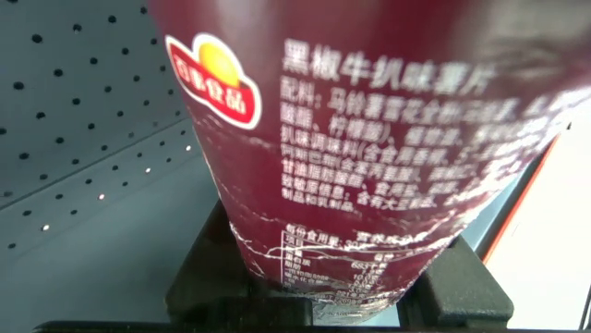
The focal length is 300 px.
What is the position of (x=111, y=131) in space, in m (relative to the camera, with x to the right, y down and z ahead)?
(-0.158, -0.033, 0.257)

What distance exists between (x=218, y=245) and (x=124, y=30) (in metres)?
0.22

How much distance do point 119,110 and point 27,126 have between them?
0.06 m

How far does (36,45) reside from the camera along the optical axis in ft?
0.64

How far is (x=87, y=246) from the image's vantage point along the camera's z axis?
0.950 feet

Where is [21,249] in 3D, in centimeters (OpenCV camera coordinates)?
(-23.0, 6.6, 25.1)

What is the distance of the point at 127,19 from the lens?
224mm

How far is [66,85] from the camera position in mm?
217

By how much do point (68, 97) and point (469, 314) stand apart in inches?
10.72

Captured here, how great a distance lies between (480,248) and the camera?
28.7 cm

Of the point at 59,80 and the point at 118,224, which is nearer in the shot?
the point at 59,80

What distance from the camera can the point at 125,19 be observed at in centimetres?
22.3

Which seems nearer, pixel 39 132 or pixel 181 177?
pixel 39 132

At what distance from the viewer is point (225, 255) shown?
0.256ft

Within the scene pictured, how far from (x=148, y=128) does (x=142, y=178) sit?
0.05 m

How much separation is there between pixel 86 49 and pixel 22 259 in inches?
7.35

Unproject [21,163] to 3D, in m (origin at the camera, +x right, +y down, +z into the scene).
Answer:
(-0.203, -0.005, 0.222)

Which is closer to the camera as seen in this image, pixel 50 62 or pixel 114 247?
pixel 50 62

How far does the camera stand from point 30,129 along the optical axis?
0.21 metres

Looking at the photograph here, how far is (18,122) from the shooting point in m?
0.21

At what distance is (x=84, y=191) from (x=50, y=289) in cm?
10.5
